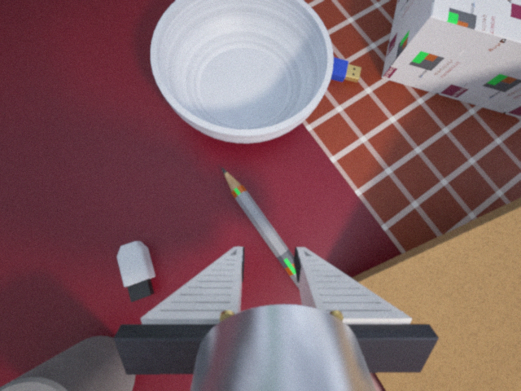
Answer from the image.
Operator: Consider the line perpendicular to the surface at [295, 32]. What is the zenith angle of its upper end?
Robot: 64°
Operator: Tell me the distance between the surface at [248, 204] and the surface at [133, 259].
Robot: 3 in
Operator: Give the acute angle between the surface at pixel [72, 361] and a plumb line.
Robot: 0°
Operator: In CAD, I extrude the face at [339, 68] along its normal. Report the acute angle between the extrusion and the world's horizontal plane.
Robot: 90°
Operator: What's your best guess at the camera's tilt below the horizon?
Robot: 78°
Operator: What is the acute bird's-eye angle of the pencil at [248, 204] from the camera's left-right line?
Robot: 54°
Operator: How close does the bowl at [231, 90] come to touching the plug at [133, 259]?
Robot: 3 in
